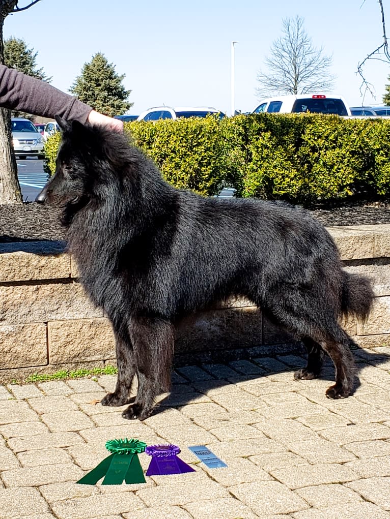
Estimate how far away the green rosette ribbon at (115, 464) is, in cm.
332.4
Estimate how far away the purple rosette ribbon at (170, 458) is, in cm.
338.6
